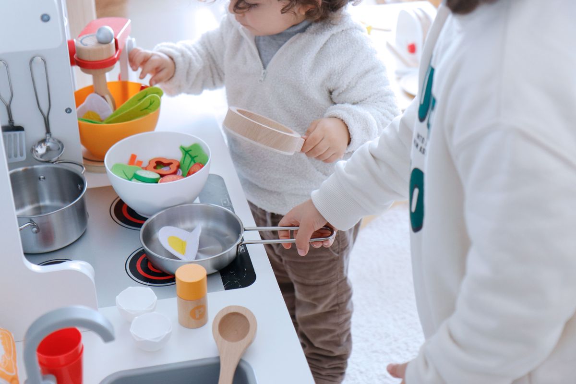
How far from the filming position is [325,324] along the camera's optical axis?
1222 millimetres

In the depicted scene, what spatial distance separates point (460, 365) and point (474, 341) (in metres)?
0.03

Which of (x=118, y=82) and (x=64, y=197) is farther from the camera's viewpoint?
(x=118, y=82)

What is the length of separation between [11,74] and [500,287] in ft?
2.59

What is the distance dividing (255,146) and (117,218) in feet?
1.09

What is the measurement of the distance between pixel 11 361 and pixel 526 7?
618 millimetres

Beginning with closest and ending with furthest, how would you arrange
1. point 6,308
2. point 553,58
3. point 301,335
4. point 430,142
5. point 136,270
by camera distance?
point 553,58
point 430,142
point 6,308
point 136,270
point 301,335

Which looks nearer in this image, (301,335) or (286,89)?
(286,89)

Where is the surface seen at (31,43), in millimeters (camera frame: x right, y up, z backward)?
(-282, 164, -621)

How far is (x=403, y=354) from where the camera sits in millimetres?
1602

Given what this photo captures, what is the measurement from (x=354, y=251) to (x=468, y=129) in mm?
1524

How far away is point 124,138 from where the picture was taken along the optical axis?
1038 millimetres

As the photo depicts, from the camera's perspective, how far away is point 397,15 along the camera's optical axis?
86.2 inches

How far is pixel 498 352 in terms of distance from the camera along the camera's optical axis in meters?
0.49

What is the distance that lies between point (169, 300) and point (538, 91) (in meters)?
0.54

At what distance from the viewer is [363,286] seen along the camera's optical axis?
5.98ft

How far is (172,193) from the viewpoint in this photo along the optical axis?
89cm

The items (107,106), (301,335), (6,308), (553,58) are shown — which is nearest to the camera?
(553,58)

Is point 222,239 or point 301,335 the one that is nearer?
point 222,239

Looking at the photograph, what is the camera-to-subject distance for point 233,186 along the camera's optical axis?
1024 millimetres

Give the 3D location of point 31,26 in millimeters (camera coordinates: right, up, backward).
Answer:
(-281, 181, -617)

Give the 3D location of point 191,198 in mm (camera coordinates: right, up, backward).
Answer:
(-158, -11, -919)

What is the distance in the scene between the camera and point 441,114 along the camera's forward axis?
19.9 inches
